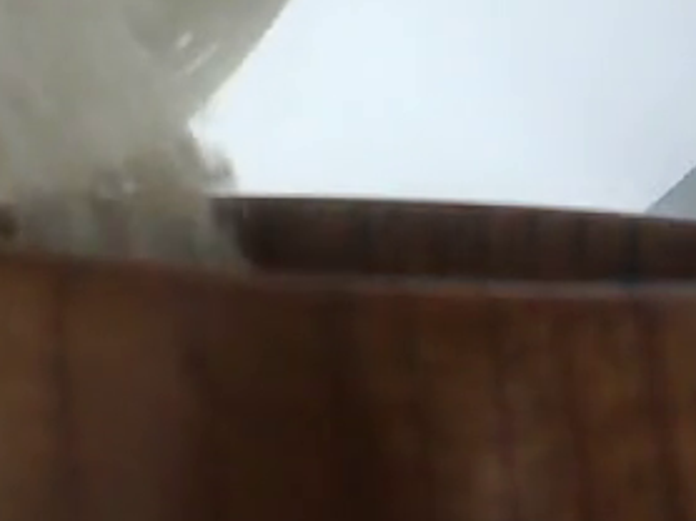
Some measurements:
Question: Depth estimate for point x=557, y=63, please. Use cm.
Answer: 41.2 centimetres

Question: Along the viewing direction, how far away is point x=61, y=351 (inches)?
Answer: 2.8 inches

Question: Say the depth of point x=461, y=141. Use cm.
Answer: 39.4 centimetres

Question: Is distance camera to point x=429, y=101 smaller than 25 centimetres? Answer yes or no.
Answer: no

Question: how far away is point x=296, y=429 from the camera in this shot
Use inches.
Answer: 2.6 inches

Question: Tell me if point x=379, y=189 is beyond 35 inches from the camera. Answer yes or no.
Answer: no

